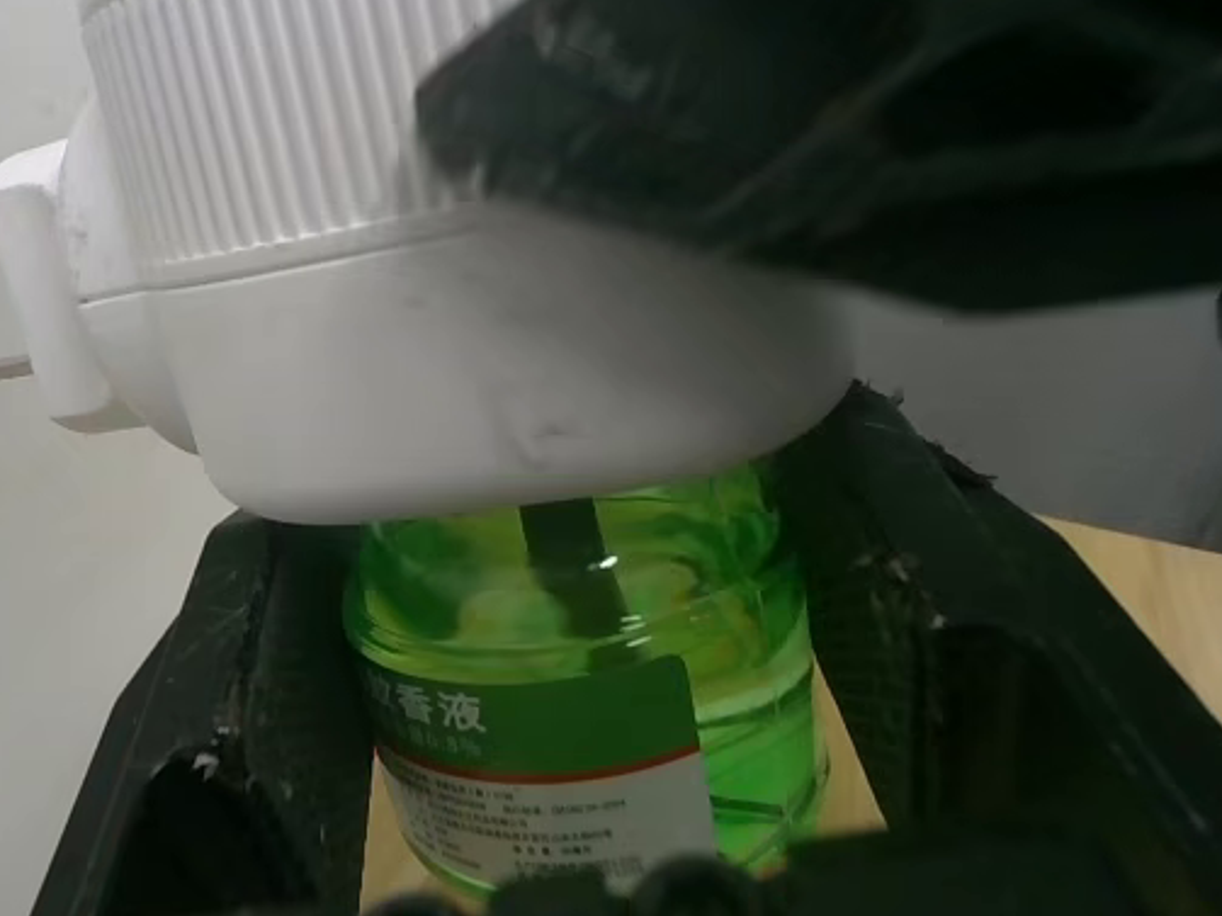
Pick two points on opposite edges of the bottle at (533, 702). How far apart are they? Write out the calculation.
True size ≈ 3.6 cm
Endpoints: (374, 728), (811, 657)
Size in pixels = √((811 - 374)² + (728 - 657)²) = 443 px
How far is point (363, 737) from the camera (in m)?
0.082
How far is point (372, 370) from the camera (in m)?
0.060
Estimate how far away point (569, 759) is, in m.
0.072
